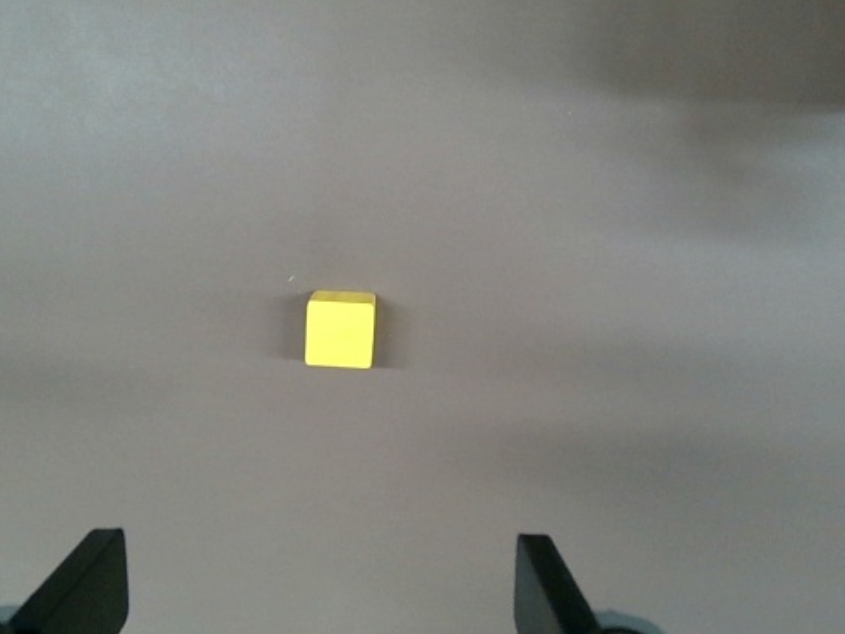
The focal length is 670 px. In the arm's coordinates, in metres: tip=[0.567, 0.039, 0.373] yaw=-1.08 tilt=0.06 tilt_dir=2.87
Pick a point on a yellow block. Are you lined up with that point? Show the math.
Yellow block: at (338, 316)
Going straight down, the gripper lands at: (371, 319)
Offset right in the picture ≈ -0.024 m
Offset up in the picture ≈ 0.002 m
Picture right, in the arm's axes = (cos(yaw), sin(yaw)) = (cos(-1.08), sin(-1.08)) = (0.471, -0.882)
Picture up, in the arm's axes = (-sin(yaw), cos(yaw)) = (0.882, 0.471)
Move = offset right × picture right + offset up × picture up = -0.024 × (0.471, -0.882) + 0.002 × (0.882, 0.471) = (-0.010, 0.022) m
Target = tip + move = (0.567, 0.039) + (-0.010, 0.022) = (0.557, 0.061) m
Distance to move = √((-0.010)² + 0.022²) = 0.024 m
Lined up (within 0.02 m)? 0.024 ≥ 0.02, so no
